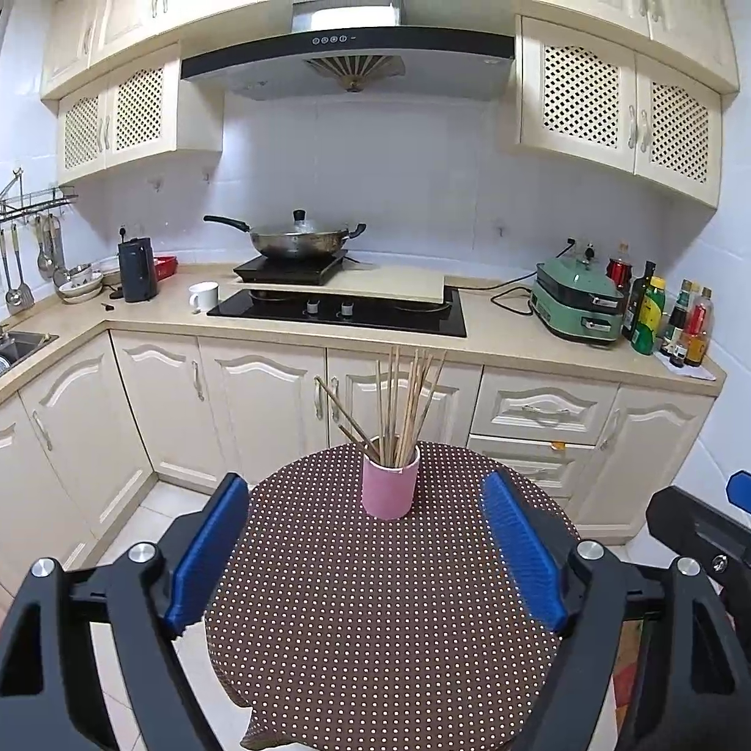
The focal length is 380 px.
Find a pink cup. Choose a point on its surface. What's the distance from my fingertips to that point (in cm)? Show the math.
Where the fingertips would meet: at (365, 476), depth ≈ 13.1 cm
Pink cup: at (388, 489), depth ≈ 50.9 cm
Ahead = object depth − fingertip depth = 50.9 − 13.1 = 37.8 cm
Right of the fingertips ≈ 3.2 cm
Down from the fingertips ≈ 12.1 cm
Straight-line distance = √(ahead² + right² + down²) = √(37.8² + 3.2² + 12.1²) = 39.8 cm
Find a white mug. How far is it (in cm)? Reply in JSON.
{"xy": [202, 296], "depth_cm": 103.1}
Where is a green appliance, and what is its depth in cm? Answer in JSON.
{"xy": [582, 307], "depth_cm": 88.9}
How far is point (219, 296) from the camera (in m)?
1.171
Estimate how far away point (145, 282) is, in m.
1.146
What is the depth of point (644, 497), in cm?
100.6
